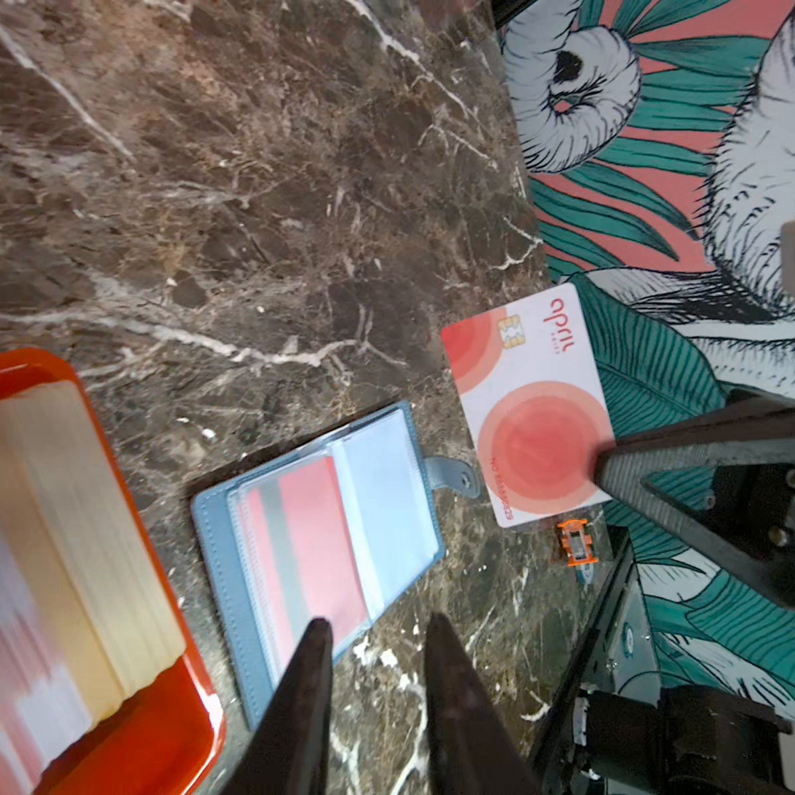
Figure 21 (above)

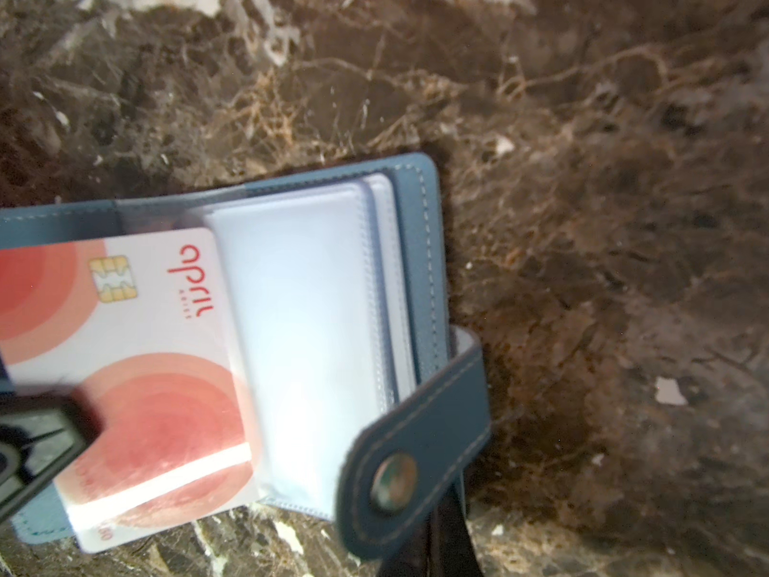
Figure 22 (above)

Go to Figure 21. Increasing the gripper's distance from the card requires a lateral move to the left.
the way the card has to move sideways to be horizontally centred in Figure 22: right.
